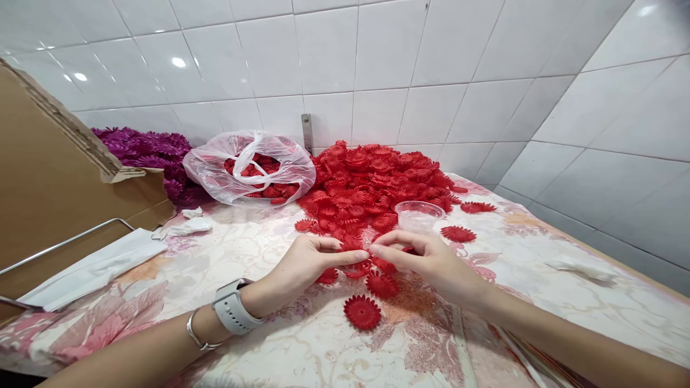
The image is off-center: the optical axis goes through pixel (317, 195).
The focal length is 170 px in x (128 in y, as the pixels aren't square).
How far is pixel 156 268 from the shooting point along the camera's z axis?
27.0cm

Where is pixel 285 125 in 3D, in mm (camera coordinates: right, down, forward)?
(-106, -303, 560)

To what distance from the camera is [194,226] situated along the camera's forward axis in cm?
34.5

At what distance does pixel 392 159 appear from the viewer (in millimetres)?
403

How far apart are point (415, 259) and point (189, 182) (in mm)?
564

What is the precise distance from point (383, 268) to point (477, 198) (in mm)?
359

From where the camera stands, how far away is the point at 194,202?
0.46m

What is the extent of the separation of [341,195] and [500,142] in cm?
59.8

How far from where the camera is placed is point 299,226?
34.1cm

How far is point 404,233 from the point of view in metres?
0.20

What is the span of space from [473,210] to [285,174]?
42.0 centimetres

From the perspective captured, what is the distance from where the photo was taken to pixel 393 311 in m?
0.19

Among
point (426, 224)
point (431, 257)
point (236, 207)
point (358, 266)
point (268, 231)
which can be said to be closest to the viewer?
point (431, 257)

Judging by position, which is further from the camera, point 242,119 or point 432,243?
point 242,119

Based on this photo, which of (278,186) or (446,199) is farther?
(278,186)

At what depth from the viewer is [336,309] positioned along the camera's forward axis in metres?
0.20

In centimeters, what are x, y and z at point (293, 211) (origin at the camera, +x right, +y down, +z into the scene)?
(-5.7, 5.2, 39.8)

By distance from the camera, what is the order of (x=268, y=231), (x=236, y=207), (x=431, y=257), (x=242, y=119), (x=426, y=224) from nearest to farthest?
(x=431, y=257) < (x=426, y=224) < (x=268, y=231) < (x=236, y=207) < (x=242, y=119)

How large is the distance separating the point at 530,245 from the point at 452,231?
0.12m

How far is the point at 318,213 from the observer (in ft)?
1.19

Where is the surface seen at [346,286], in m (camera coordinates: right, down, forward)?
(0.037, 0.160, 0.225)

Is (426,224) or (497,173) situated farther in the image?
(497,173)

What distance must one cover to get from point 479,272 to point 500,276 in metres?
0.02
